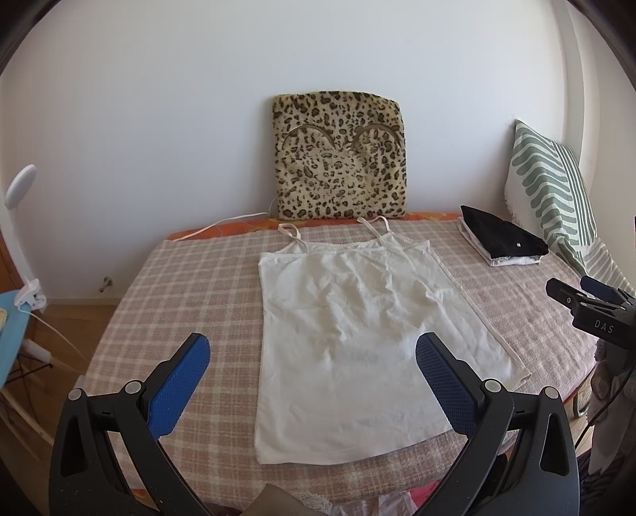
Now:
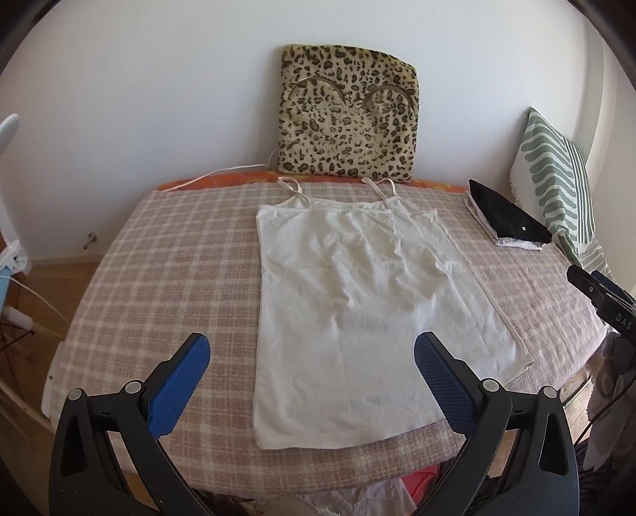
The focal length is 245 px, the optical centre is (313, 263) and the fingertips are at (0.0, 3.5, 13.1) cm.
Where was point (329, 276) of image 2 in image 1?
[324, 315]
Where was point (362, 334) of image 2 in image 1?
[353, 364]
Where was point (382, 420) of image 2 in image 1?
[371, 440]
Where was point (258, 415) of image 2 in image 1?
[259, 436]
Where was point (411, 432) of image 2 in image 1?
[401, 450]
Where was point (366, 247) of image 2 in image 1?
[359, 286]
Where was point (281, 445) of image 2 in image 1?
[278, 461]
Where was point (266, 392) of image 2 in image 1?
[266, 417]
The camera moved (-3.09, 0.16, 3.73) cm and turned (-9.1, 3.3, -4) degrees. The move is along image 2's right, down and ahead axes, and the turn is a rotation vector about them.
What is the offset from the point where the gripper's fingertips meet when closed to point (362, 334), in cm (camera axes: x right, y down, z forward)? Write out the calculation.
Same point in image 1: (353, 364)
Lens distortion: small
Corrected for the turn = (353, 364) rotated by (9.1, -3.3, 4) degrees = (332, 322)
Shift in x = 332 - 362 = -30 px
Pixels from centre = 332 - 313 = 19 px
Depth = (focal length × move right - pixels from centre × move ahead) / shift = (245 × (-3.09) - 19 × 3.73) / (-30) = (-757.05 - 70.87) / (-30) = -827.92 / (-30) = 27.6 cm
Right of the camera ≈ 5.7 cm
Down from the camera ≈ 8.3 cm
Offset = (right, down, depth) - fingertips = (5.7, 8.3, 27.6) - (0.0, 3.5, 13.1) = (5.7, 4.8, 14.5) cm
Would the fingertips close on that exact spot? no
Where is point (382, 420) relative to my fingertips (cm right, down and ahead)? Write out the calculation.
Same point in image 1: (371, 440)
Lens distortion: too large to triangulate
Depth by eye ≈ 19.9 cm
Right of the camera ≈ 6.8 cm
Down from the camera ≈ 15.5 cm
Offset = (right, down, depth) - fingertips = (6.8, 15.5, 19.9) - (0.0, 3.5, 13.1) = (6.8, 12.0, 6.8) cm
Would the fingertips close on that exact spot? no
